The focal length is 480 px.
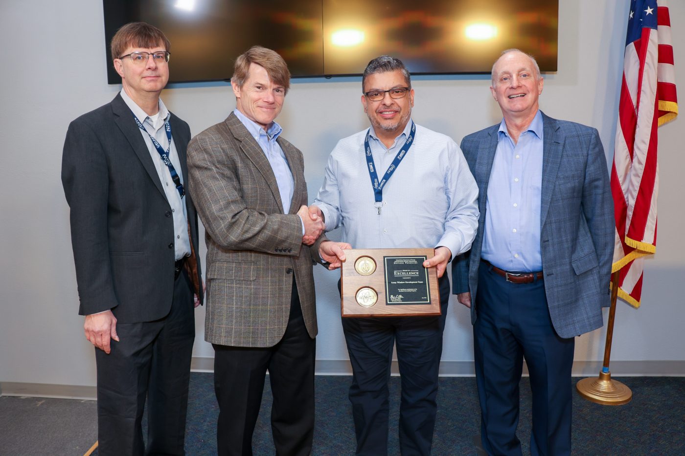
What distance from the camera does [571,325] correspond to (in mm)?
2072

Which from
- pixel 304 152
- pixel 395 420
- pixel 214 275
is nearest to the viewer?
pixel 214 275

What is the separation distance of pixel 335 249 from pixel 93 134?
1.05 m

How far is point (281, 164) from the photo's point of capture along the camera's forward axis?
6.64 ft

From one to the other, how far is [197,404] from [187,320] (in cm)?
112

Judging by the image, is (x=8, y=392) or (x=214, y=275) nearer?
(x=214, y=275)

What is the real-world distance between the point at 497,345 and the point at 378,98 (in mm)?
1280

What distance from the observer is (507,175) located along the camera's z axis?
7.13ft

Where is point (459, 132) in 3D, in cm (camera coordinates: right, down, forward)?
(80, -65, 323)

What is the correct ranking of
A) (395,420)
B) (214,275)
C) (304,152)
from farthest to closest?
(304,152) > (395,420) > (214,275)

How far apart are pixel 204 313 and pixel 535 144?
253 centimetres

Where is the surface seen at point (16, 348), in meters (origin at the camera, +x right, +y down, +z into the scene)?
(-2.37, 0.88, 3.45)

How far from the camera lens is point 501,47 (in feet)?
10.0

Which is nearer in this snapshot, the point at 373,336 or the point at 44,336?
the point at 373,336

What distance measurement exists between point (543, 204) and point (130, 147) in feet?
5.72

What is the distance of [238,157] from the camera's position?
188 cm

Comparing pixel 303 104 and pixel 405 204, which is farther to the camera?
pixel 303 104

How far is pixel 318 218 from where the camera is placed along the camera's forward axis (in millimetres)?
1991

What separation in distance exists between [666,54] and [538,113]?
1.35 metres

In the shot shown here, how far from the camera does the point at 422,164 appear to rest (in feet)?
6.91

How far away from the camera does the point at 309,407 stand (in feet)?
7.11

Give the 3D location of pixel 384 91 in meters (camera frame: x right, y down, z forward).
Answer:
(0.18, -0.59, 2.06)

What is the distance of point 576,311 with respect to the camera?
6.88ft
